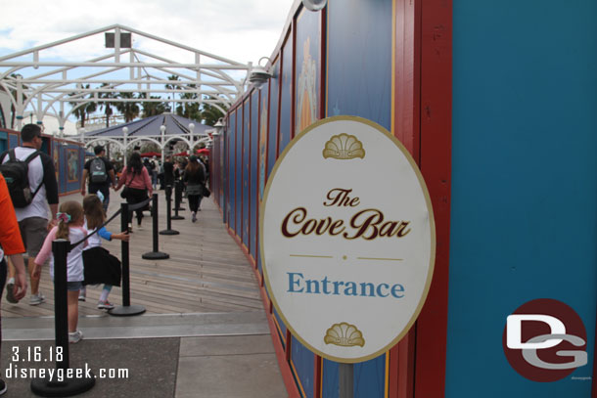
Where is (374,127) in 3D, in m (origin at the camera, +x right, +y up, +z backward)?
(0.23, 0.22, -1.70)

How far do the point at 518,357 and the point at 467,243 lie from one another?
49 centimetres

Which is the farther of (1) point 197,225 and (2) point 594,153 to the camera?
(1) point 197,225

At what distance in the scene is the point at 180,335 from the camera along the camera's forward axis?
5148mm

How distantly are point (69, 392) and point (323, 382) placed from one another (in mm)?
1963

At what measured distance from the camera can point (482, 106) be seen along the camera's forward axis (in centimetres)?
208

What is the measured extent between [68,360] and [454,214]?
299 cm

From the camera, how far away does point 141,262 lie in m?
8.66

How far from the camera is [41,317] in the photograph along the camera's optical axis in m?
5.56

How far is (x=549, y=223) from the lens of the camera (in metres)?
2.11

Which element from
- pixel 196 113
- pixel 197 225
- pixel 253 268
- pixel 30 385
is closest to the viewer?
pixel 30 385

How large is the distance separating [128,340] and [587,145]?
164 inches

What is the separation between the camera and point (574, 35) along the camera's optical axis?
2.07 metres

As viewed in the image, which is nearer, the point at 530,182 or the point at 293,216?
the point at 293,216

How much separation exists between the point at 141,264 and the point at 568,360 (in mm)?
7262

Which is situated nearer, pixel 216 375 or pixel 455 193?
pixel 455 193

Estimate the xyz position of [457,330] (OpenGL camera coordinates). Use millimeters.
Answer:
(604, -498, -2113)

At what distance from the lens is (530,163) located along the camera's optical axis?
2.09 meters

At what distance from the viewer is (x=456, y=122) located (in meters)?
2.06

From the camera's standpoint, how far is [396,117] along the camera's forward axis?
6.98 ft

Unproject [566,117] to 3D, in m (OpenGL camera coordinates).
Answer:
(1.01, 0.31, -2.09)

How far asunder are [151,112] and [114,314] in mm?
64731

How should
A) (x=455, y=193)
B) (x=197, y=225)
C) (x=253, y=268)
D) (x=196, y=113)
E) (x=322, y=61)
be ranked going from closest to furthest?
(x=455, y=193) → (x=322, y=61) → (x=253, y=268) → (x=197, y=225) → (x=196, y=113)
